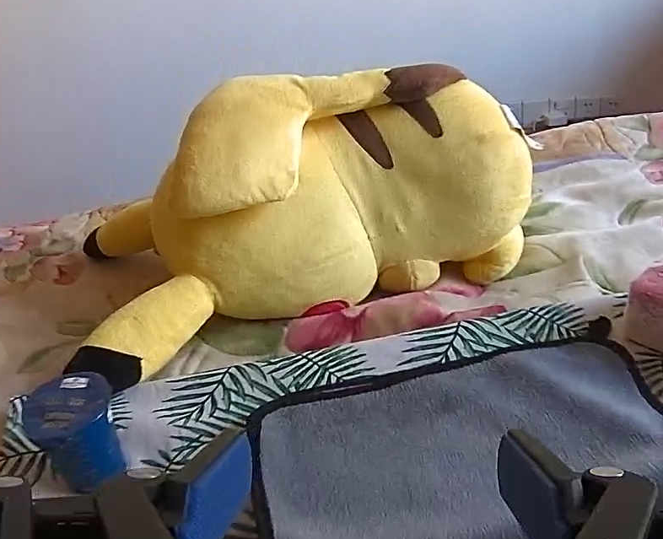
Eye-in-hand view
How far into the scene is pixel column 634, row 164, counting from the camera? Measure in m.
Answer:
0.822
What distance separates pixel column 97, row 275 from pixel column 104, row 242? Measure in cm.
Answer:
4.0
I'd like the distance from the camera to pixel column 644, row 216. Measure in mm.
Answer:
706
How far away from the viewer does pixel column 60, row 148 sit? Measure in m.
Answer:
1.520
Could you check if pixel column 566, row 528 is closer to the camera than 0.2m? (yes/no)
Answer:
yes
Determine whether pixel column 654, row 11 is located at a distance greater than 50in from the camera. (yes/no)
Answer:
yes
